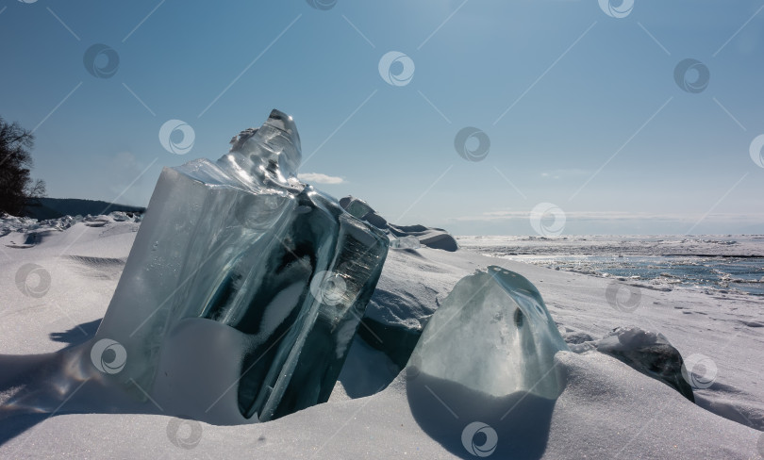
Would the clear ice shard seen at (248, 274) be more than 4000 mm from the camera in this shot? No
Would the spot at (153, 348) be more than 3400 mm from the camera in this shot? No
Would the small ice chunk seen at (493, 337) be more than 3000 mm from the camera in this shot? No
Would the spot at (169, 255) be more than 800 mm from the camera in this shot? Yes
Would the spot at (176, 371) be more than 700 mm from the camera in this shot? Yes
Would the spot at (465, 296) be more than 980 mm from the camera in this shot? Yes
